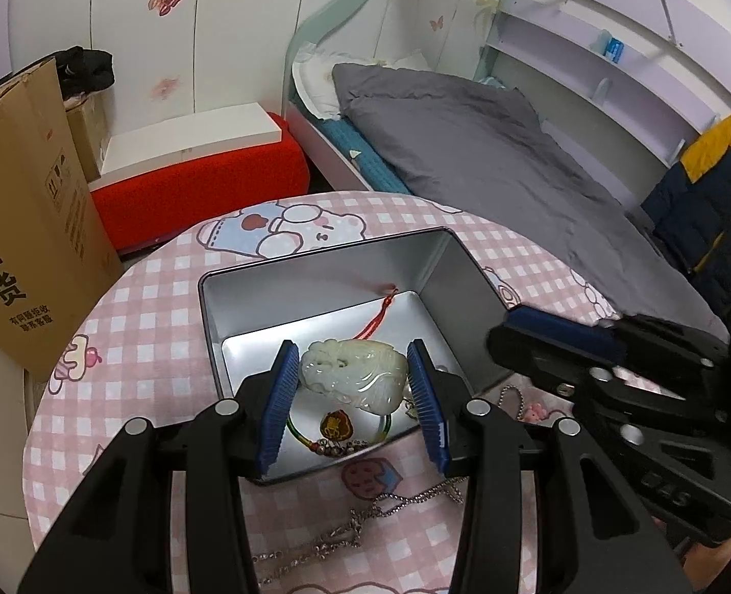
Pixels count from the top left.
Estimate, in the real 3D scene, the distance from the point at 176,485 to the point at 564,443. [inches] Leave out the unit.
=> 6.7
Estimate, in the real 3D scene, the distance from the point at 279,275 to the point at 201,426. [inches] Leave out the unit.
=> 3.7
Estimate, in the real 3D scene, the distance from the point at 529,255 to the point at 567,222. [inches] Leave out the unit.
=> 24.2
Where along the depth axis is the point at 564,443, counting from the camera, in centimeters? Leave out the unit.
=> 6.1
